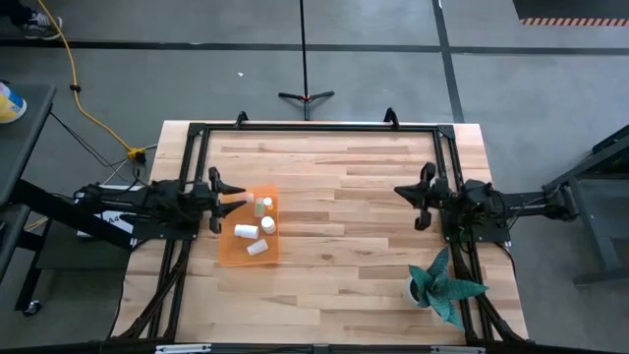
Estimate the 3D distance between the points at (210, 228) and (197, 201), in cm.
8.0
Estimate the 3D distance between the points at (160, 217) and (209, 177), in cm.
19.4
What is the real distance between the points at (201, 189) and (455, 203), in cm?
66.2
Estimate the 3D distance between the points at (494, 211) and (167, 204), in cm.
84.6
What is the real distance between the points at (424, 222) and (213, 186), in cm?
57.0
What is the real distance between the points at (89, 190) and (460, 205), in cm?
100.9
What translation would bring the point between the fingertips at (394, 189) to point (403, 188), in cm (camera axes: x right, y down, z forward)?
2.2, -0.3, -0.8
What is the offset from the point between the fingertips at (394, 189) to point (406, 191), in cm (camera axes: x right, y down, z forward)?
2.9, 0.5, -1.3
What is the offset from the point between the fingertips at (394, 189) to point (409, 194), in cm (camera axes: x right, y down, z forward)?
3.5, 1.3, -1.8
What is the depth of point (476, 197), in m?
0.756
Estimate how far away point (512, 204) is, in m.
0.831
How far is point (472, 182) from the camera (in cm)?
77.3
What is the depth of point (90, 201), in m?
0.857
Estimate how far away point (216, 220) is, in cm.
81.5
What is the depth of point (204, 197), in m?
0.789
